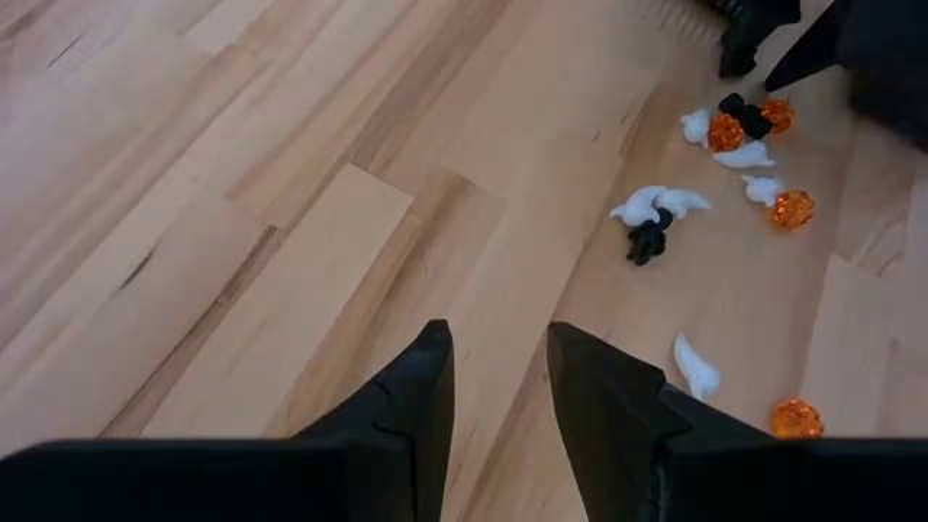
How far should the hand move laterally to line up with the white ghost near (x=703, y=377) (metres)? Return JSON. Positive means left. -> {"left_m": -0.109}
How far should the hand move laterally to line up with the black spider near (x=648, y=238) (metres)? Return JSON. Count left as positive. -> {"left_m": -0.088}
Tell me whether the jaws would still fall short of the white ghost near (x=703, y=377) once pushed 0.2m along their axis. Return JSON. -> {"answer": false}
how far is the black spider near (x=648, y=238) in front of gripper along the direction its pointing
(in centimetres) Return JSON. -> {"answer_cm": 14.8}
